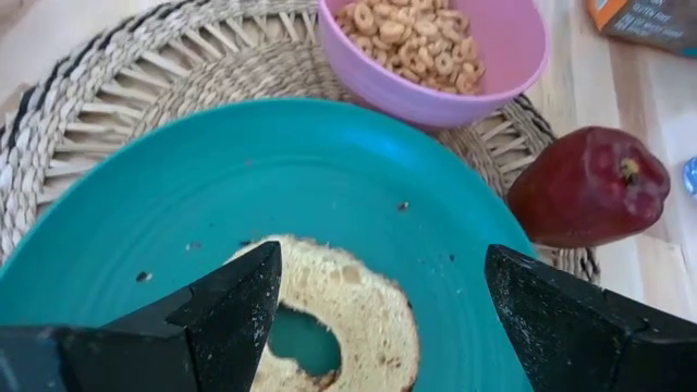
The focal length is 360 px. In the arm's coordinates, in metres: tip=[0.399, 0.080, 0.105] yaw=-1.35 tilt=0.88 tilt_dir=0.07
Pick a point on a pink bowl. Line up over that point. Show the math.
Pink bowl: pixel (509, 32)
Spot straight below the gripper: (349, 304)
Gap right in the picture ≈ 0.108 m
Gap up in the picture ≈ 0.185 m
Picture right, in the arm's axes = (cos(yaw), sin(yaw)) = (cos(-1.35), sin(-1.35)) = (0.219, -0.976)
Picture up, in the arm's axes = (-sin(yaw), cos(yaw)) = (0.976, 0.219)
Move = gap right × picture right + gap up × picture up = 0.108 × (0.219, -0.976) + 0.185 × (0.976, 0.219) = (0.204, -0.065) m
Target = tip + move = (0.399, 0.080) + (0.204, -0.065) = (0.603, 0.015) m
Distance to move = √(0.204² + (-0.065)²) = 0.214 m
Lined up before moving (within 0.02 m)? 0.214 ≥ 0.02, so no
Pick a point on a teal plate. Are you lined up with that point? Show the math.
Teal plate: pixel (306, 168)
Spot straight below the gripper: (349, 304)
Gap right in the picture ≈ -0.024 m
Gap up in the picture ≈ 0.083 m
Picture right, in the arm's axes = (cos(yaw), sin(yaw)) = (cos(-1.35), sin(-1.35)) = (0.219, -0.976)
Picture up, in the arm's axes = (-sin(yaw), cos(yaw)) = (0.976, 0.219)
Move = gap right × picture right + gap up × picture up = -0.024 × (0.219, -0.976) + 0.083 × (0.976, 0.219) = (0.076, 0.042) m
Target = tip + move = (0.399, 0.080) + (0.076, 0.042) = (0.475, 0.122) m
Distance to move = √(0.076² + 0.042²) = 0.087 m
Lined up (within 0.02 m)? 0.087 ≥ 0.02, so no
